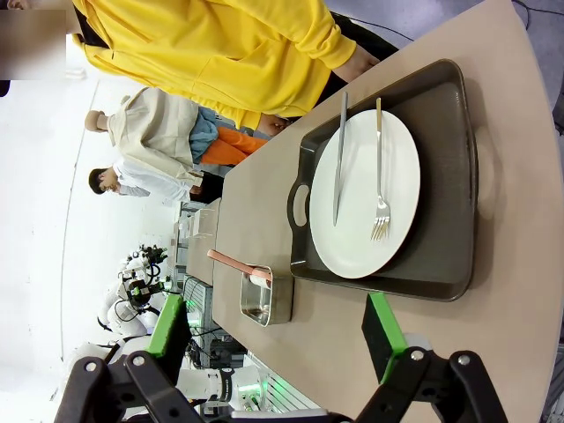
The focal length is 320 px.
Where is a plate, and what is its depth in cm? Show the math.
Position in the image: (345, 247)
Edges: (351, 277), (376, 126)
Size in the image = √((376 − 351)² + (277 − 126)²) = 153 px
True size ≈ 23.1 cm
Distance = focal length × true size / size in the image = 320 × 23.1 / 153 = 48.3 cm
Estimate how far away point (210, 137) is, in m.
2.04
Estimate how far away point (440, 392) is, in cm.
8.7
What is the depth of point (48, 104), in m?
3.81
